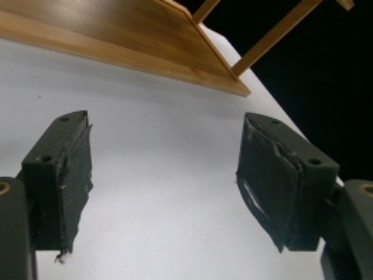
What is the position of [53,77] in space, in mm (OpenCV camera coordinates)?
(-99, -47, 216)

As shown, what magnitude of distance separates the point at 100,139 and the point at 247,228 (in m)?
0.154

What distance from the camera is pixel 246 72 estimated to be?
0.653m

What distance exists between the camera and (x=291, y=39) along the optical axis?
4.386 ft

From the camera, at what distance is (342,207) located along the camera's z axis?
0.075 metres

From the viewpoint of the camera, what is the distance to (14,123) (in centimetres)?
16.7

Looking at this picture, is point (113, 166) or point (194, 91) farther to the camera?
point (194, 91)

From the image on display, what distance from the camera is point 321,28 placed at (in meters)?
1.279

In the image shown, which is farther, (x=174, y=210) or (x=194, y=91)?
(x=194, y=91)

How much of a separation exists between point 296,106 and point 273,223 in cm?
131.0

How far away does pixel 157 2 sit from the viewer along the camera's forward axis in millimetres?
515

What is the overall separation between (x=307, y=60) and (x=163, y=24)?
100.2 cm

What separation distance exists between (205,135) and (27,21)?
0.201 metres

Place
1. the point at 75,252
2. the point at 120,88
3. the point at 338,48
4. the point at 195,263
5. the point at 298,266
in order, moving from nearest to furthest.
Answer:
1. the point at 75,252
2. the point at 195,263
3. the point at 120,88
4. the point at 298,266
5. the point at 338,48

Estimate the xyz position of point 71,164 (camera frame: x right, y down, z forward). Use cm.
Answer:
(-3.2, 0.7, 8.3)

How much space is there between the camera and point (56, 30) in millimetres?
243

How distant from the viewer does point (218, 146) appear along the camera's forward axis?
0.342m

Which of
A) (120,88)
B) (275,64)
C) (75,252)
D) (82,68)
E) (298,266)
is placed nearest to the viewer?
(75,252)

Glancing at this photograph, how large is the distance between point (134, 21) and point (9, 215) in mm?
373

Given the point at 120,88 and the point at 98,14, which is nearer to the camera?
the point at 120,88

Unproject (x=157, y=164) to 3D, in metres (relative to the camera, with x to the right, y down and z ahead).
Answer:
(-0.023, 0.020, 0.242)

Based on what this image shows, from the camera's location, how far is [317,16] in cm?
128.8

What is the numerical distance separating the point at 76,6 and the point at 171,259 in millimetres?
260
